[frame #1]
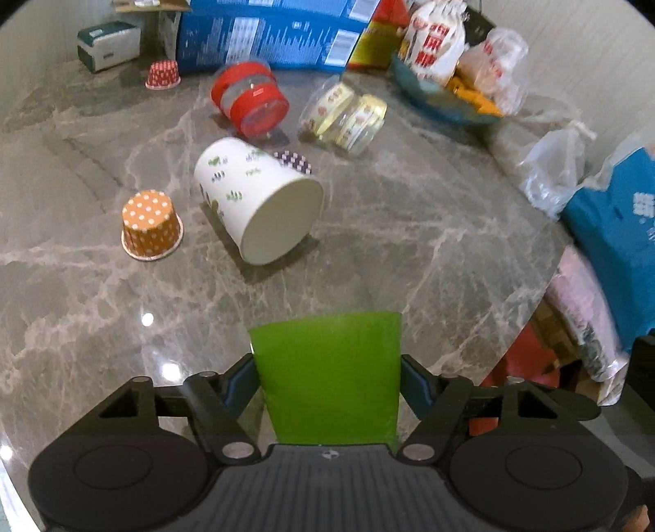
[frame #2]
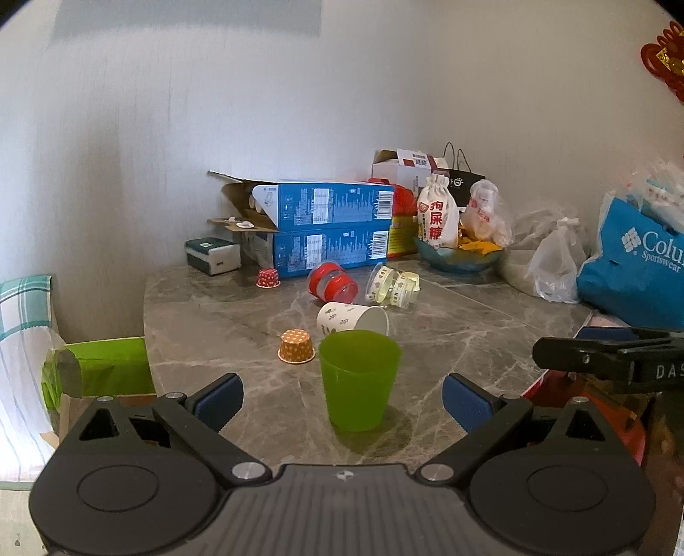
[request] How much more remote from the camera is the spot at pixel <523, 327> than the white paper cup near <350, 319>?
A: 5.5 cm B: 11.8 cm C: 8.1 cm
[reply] B
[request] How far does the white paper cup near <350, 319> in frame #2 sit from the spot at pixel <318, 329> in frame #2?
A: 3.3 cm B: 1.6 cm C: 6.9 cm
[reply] C
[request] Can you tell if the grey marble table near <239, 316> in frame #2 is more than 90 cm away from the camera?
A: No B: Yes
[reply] A
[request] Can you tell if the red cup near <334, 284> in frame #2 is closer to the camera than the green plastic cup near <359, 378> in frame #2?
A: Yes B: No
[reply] B
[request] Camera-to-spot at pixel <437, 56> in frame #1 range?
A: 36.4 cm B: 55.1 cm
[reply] A
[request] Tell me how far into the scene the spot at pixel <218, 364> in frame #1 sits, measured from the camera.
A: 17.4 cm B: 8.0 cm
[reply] A
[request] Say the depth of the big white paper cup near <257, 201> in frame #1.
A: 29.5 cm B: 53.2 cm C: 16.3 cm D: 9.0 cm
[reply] C
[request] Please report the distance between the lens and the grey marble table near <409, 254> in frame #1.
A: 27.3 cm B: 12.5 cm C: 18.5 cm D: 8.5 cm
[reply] A
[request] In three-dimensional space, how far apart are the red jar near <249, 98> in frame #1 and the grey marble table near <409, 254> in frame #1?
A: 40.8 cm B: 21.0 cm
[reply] B
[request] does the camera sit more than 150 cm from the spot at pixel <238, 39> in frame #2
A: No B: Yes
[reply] A
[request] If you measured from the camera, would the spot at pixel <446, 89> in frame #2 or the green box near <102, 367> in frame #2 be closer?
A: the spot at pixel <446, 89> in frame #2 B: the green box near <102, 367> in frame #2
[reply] B
